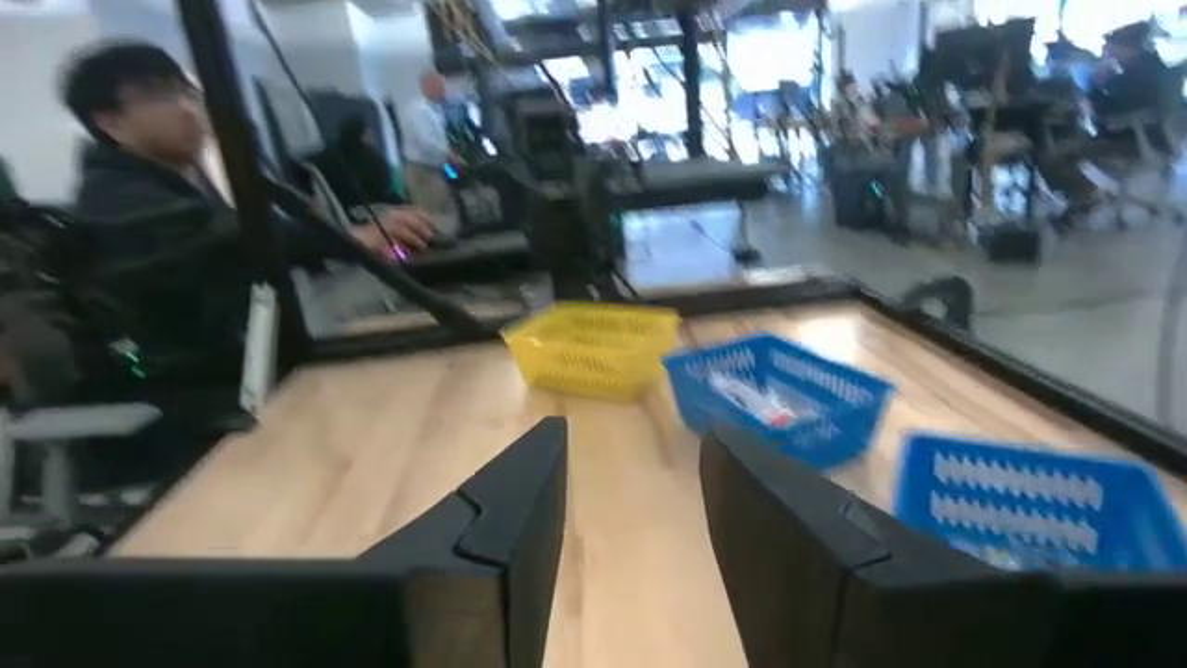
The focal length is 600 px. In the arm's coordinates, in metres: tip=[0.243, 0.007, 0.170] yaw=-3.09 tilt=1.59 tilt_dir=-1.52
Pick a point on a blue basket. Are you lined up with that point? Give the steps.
Blue basket: pixel (826, 390)
Spot straight below the gripper: below the image
Gap right in the image ≈ 0.163 m
Gap up in the image ≈ 0.341 m
Image right, in the arm's axes = (cos(yaw), sin(yaw)) = (cos(-3.09), sin(-3.09)) = (-0.999, -0.052)
Image up, in the arm's axes = (-sin(yaw), cos(yaw)) = (0.052, -0.999)
Move = gap right × image right + gap up × image up = 0.163 × (-0.999, -0.052) + 0.341 × (0.052, -0.999) = (-0.145, -0.349) m
New position = tip + move = (0.243, 0.007) + (-0.145, -0.349) = (0.098, -0.342) m
Length of the move = √((-0.145)² + (-0.349)²) = 0.378 m
Lined up (within 0.02 m)? 0.378 ≥ 0.02, so no
